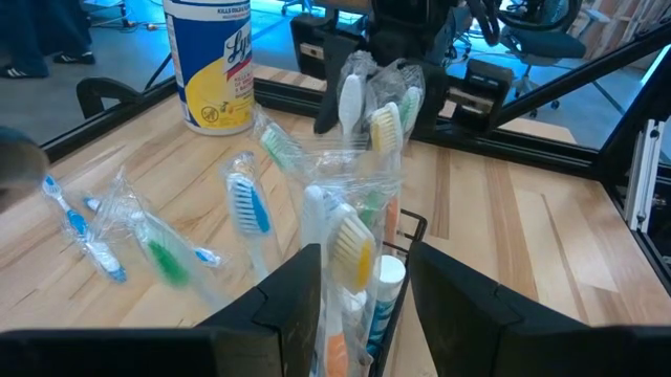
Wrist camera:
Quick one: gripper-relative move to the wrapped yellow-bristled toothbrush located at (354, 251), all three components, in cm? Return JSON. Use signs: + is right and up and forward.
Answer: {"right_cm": -0.5, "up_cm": -0.1, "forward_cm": 0.0}
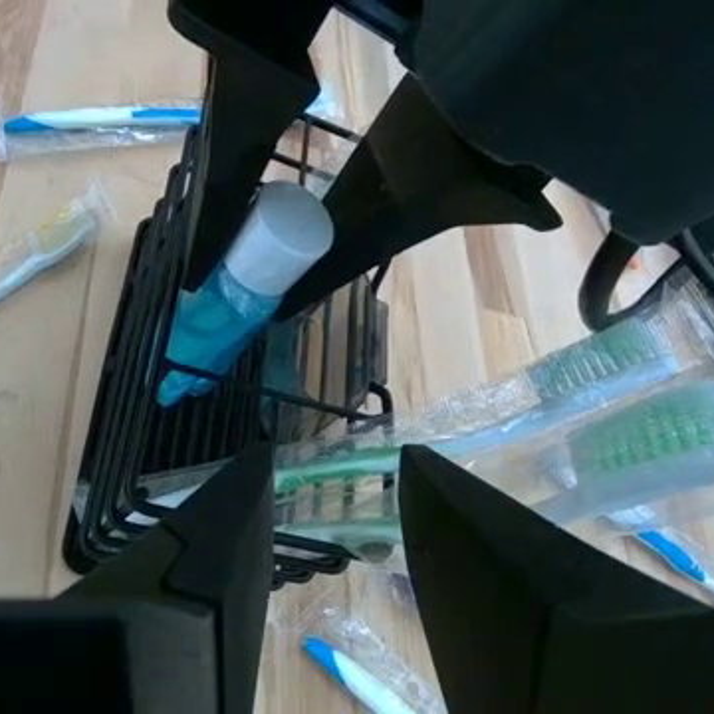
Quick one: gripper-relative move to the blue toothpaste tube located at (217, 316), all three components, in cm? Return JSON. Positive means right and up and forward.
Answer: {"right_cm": -2.7, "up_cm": 0.5, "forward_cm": 7.3}
